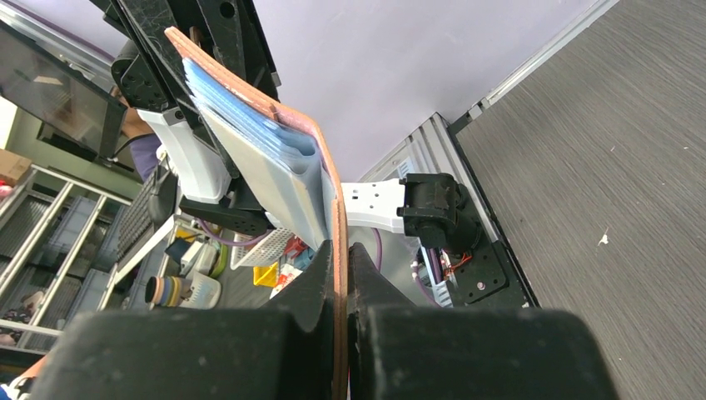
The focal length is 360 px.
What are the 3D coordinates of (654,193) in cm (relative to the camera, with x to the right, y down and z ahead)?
(33.6, -1.2, 39.1)

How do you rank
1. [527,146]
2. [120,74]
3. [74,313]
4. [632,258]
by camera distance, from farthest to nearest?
[74,313], [527,146], [632,258], [120,74]

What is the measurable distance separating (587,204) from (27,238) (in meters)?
4.278

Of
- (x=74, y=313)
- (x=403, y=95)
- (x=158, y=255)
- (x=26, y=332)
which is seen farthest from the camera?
(x=158, y=255)

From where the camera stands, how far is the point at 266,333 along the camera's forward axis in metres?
0.033

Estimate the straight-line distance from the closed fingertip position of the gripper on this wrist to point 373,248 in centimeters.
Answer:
58.1

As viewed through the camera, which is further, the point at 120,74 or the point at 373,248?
the point at 373,248

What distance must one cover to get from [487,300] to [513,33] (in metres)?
0.480

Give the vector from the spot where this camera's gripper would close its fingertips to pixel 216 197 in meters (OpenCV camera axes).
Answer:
(-0.172, -0.028, 0.325)

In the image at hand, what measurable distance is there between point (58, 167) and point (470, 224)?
4406 mm

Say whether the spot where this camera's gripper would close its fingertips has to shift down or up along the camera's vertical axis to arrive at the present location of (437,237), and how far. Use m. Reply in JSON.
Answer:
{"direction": "down", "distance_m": 0.025}

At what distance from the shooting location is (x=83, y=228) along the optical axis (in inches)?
138.55

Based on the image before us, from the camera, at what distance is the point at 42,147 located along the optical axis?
359.0 cm

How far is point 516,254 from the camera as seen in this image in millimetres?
484

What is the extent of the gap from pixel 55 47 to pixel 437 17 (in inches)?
24.50

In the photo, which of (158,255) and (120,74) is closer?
(120,74)

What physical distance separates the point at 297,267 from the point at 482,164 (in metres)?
0.502

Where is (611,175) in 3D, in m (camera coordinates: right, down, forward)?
(0.320, -0.035, 0.433)

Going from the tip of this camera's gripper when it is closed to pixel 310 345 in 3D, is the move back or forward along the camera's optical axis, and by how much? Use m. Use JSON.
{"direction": "back", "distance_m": 0.103}

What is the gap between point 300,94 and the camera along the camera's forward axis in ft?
2.292

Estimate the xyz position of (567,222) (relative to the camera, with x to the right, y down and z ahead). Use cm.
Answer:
(27.5, 2.3, 45.0)

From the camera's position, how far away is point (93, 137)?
0.658m

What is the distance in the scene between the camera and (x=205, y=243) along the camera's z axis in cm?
379.2

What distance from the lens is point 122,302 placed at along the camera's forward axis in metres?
3.368

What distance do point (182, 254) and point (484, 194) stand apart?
3.763 metres

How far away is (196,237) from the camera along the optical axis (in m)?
4.015

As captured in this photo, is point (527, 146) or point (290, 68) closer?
point (527, 146)
